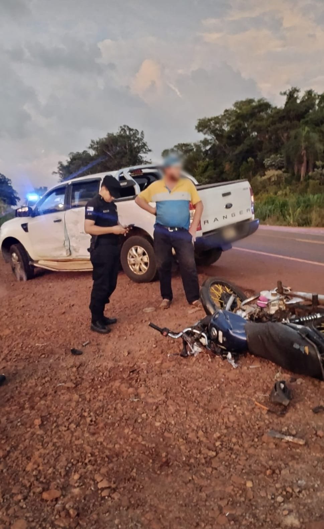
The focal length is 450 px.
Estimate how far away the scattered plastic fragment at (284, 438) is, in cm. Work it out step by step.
Edge pixels: (268, 432), (305, 443)
True size ≈ 23.6 cm
Apparent size = √((305 - 268)² + (443 - 432)²) = 39 px
Depth = focal length × true size / apparent size = 450 × 23.6 / 39 = 272.3 cm
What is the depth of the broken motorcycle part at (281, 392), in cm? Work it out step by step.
Edge pixels: (282, 380), (282, 406)
True size ≈ 17.9 cm
Apparent size = 406 - 380 = 26 px
Depth = focal length × true size / apparent size = 450 × 17.9 / 26 = 309.8 cm
